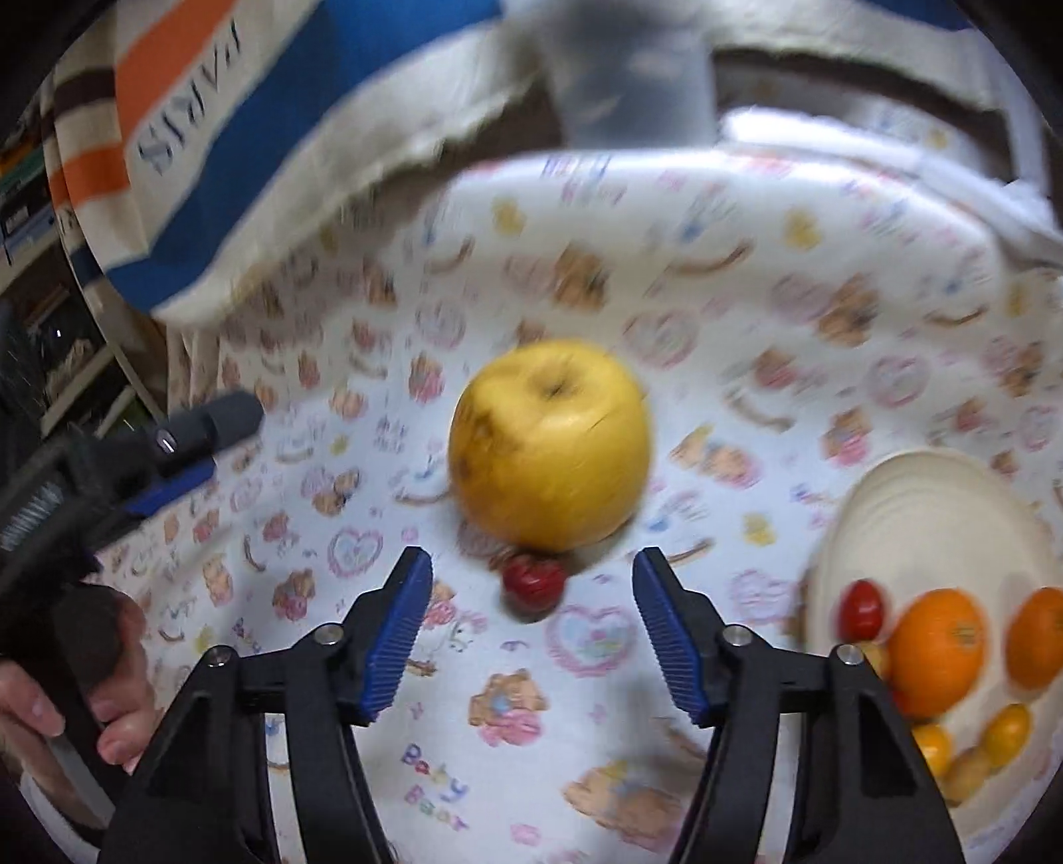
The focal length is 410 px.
measured distance the teddy-bear tablecloth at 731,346 to the big yellow fruit at 549,444:
110mm.
estimated width of the small red fruit at 533,581:
25mm.
the small red fruit at 533,581 z-depth:
153mm.
required jaw opening for the big yellow fruit at 549,444:
82mm.
